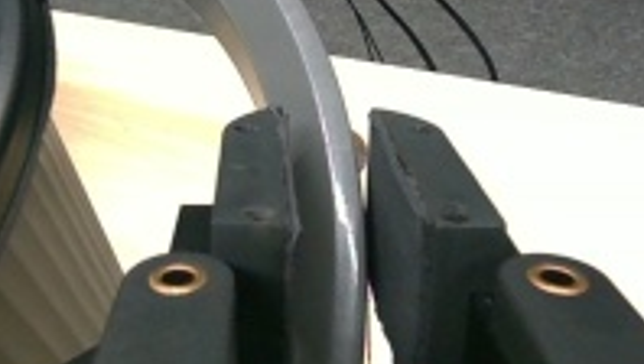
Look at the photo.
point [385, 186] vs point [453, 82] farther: point [453, 82]
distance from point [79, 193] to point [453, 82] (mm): 309
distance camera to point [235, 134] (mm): 94
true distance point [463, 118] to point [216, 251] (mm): 415
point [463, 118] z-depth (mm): 473
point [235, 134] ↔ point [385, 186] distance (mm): 21
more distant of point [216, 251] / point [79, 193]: point [79, 193]
